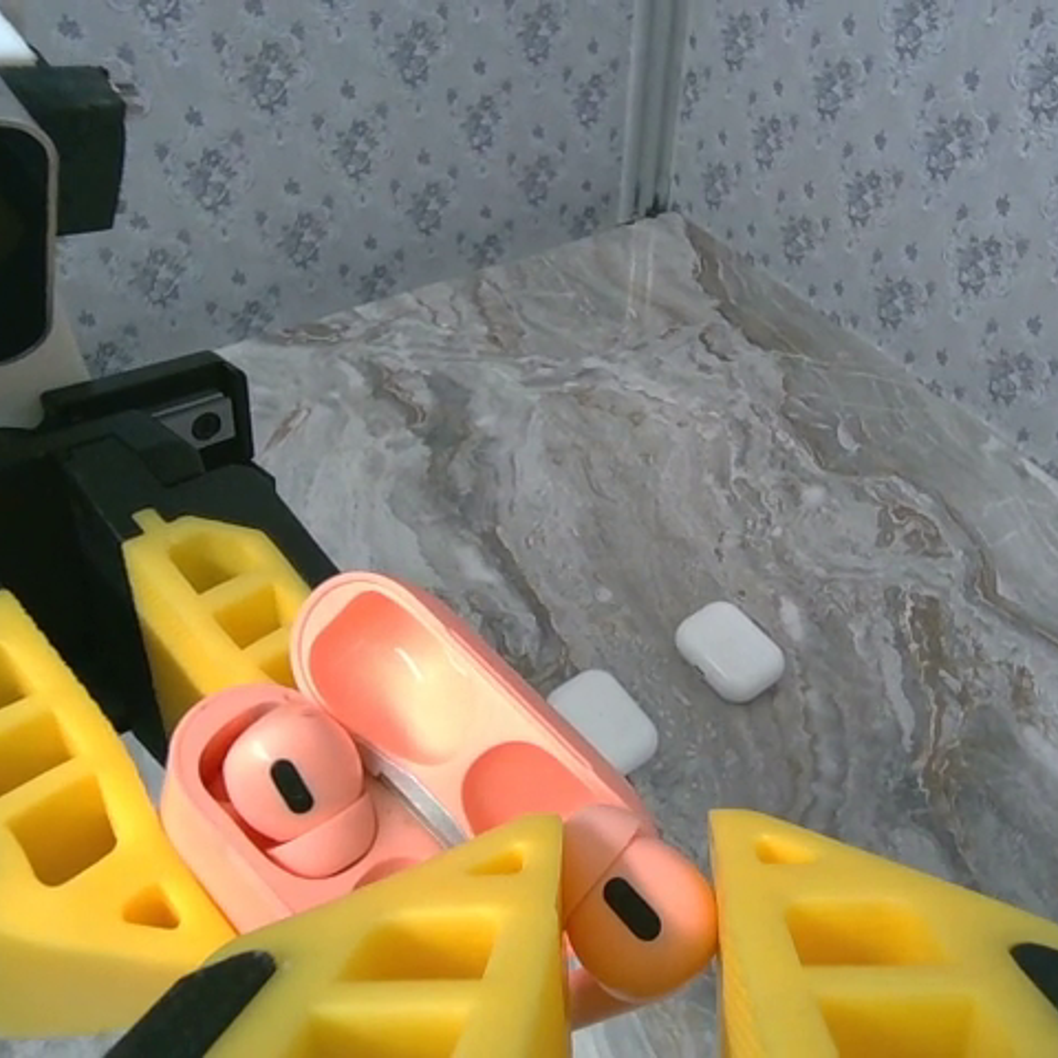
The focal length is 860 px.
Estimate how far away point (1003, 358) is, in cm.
64.8
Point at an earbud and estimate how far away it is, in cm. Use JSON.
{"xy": [292, 770], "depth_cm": 10.1}
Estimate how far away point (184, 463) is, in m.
0.143
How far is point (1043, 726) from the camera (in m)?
0.483
